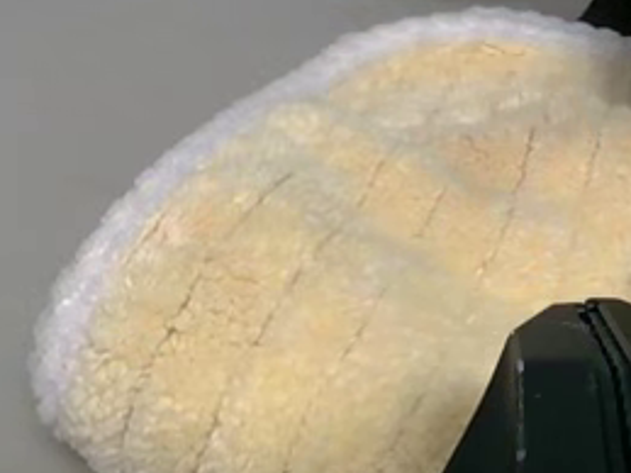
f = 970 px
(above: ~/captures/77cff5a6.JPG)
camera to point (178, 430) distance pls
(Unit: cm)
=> 14.2
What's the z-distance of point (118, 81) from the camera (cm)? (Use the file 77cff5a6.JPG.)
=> 28.2
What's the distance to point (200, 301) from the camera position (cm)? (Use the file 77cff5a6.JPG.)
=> 14.9
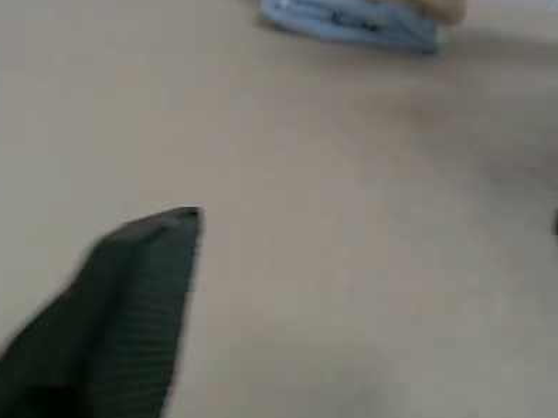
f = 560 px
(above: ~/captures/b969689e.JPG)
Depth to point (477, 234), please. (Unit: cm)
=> 24.4
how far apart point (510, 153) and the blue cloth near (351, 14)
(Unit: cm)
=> 18.1
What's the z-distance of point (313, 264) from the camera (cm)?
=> 21.7
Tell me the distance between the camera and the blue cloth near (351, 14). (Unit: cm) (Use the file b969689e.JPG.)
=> 42.2
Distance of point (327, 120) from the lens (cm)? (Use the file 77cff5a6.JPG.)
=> 19.4
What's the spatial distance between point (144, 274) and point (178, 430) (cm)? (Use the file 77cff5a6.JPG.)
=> 2.5
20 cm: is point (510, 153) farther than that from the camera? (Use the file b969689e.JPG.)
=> Yep.
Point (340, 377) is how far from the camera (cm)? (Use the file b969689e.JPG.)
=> 17.0
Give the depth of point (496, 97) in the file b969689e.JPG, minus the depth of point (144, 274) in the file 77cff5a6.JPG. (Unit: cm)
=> 22.8
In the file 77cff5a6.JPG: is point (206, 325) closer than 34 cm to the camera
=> Yep.
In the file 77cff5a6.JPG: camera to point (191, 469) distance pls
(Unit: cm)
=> 14.0
